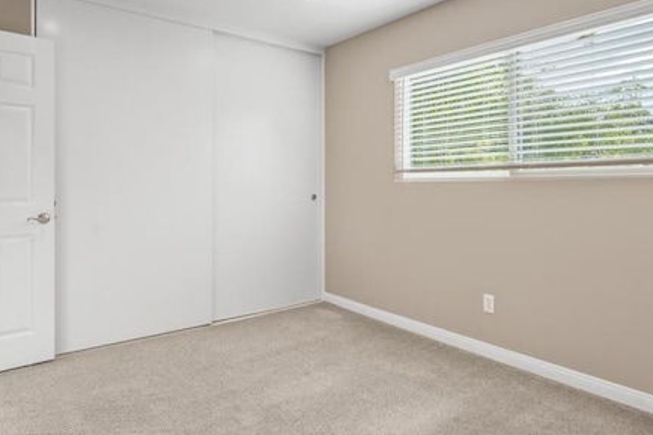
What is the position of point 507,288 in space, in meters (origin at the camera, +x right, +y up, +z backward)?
(1.17, -0.45, -3.18)

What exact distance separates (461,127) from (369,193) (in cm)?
103

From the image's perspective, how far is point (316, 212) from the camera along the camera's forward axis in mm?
4640

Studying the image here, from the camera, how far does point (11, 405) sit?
239cm

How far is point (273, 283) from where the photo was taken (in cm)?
434

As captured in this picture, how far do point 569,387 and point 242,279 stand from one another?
251 centimetres

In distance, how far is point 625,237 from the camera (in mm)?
2629

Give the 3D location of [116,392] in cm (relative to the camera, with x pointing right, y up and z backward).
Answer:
(-118, -97, -259)

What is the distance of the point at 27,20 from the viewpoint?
283 centimetres

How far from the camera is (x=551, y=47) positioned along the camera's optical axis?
2879 millimetres

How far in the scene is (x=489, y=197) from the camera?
10.6 ft

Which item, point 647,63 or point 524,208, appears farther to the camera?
point 524,208

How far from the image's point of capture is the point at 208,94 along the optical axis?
3757 millimetres

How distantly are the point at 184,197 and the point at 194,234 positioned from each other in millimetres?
308

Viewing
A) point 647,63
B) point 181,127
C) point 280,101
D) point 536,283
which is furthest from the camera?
point 280,101

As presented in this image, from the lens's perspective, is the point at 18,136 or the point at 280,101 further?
the point at 280,101

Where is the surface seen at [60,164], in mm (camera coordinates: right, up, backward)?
(-1813, 360, -3037)

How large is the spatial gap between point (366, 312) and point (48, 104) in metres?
2.97

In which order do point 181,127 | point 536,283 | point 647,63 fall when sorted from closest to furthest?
point 647,63
point 536,283
point 181,127

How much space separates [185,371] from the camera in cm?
292

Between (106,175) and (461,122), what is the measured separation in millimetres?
2589

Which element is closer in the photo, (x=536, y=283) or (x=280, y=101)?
(x=536, y=283)

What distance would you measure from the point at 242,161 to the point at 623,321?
289 cm
